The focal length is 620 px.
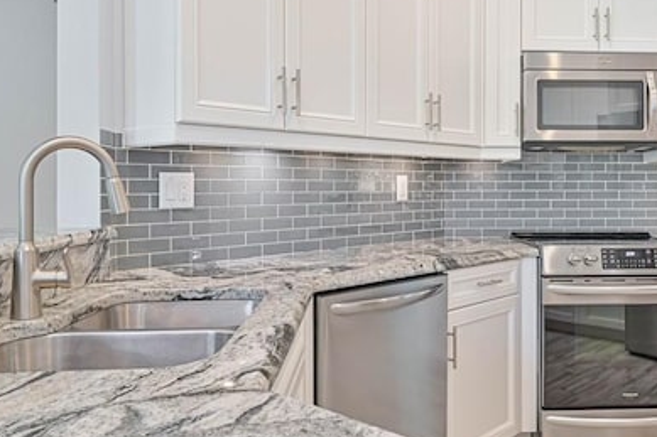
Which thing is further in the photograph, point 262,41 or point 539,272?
point 539,272

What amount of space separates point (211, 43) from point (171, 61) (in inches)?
5.2

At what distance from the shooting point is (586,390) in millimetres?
2521

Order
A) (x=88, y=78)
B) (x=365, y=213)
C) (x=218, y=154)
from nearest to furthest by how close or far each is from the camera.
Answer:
1. (x=88, y=78)
2. (x=218, y=154)
3. (x=365, y=213)

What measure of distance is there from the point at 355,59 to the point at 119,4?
80 cm

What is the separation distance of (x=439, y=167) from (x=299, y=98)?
1263 millimetres

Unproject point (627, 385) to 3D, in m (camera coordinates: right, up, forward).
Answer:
(1.26, -0.71, 2.48)

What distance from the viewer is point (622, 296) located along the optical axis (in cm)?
246

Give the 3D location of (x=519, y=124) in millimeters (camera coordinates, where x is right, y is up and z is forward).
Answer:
(904, 447, 2815)

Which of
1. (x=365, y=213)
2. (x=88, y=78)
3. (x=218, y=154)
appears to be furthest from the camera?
(x=365, y=213)

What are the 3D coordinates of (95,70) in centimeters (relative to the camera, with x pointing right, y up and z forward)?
(-68, 44, 193)

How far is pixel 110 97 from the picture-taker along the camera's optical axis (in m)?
1.98

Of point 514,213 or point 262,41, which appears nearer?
point 262,41

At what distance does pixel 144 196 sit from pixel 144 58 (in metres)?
0.44

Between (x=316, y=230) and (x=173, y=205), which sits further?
(x=316, y=230)

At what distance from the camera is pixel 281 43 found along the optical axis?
2.05 meters

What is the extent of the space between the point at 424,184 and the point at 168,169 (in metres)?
1.40

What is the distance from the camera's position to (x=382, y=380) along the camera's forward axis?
2.02m

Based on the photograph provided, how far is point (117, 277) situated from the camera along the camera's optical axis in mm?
1928

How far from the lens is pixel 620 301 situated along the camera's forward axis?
8.06 ft

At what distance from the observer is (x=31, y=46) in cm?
469

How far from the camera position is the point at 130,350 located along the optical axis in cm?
136

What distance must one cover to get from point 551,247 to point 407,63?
98 centimetres
